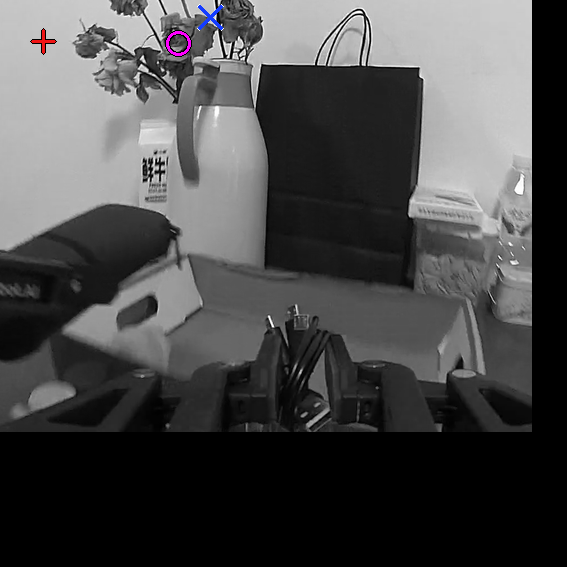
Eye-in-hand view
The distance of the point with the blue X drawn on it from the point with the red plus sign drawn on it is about 58.2 cm.
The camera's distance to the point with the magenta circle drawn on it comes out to 55.6 cm.
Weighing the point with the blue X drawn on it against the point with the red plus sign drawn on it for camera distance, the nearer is the point with the blue X drawn on it.
